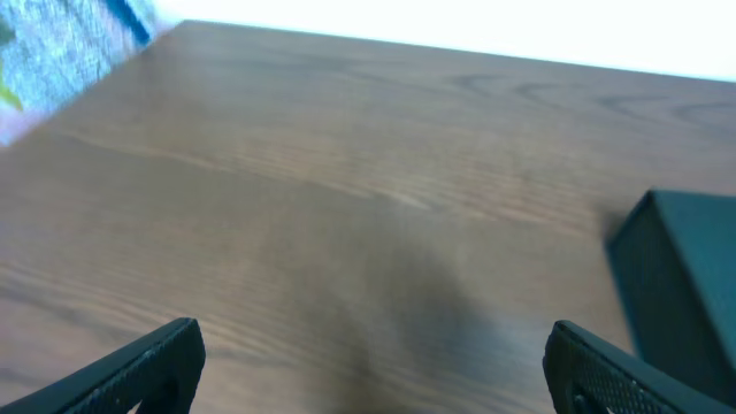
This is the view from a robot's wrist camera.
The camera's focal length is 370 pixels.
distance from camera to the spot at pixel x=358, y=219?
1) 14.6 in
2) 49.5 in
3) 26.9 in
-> 1
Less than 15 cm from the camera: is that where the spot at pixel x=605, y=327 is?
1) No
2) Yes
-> 1
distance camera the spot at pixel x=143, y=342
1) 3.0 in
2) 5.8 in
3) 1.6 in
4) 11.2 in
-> 1
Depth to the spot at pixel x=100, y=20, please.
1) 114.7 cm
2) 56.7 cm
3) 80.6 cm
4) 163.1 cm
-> 2
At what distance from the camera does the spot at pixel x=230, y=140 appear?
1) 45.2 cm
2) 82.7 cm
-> 1
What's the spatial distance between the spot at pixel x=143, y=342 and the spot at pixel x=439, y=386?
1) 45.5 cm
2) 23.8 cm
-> 2
